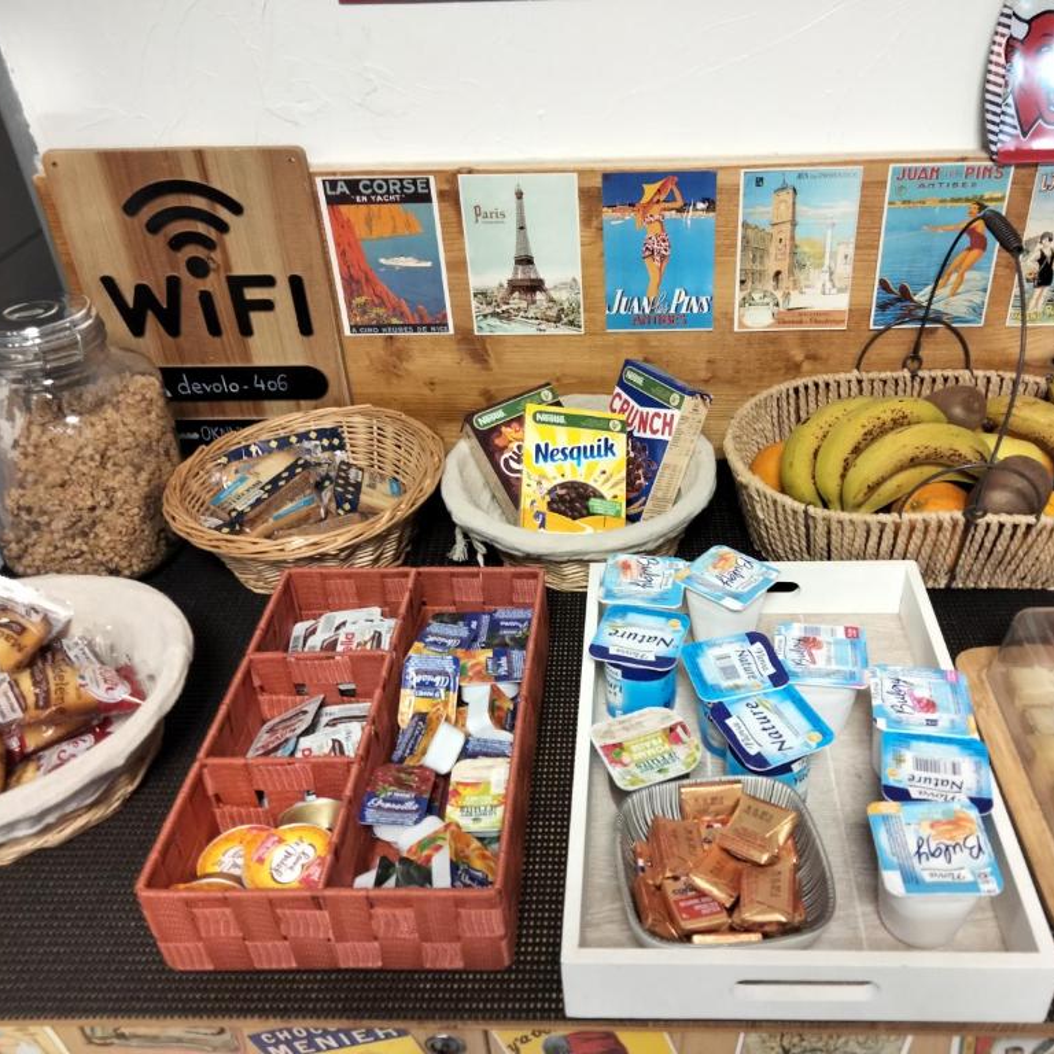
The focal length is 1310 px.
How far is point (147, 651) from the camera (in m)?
0.941
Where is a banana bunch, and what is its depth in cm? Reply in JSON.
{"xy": [939, 442], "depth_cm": 101.4}
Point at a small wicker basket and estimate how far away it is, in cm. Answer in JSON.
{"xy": [944, 530], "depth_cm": 99.3}
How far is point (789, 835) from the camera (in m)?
0.832
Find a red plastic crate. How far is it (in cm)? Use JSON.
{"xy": [353, 846], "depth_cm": 84.6}
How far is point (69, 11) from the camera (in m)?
1.017
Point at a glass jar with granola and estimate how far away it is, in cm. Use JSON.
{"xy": [66, 441], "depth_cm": 100.8}
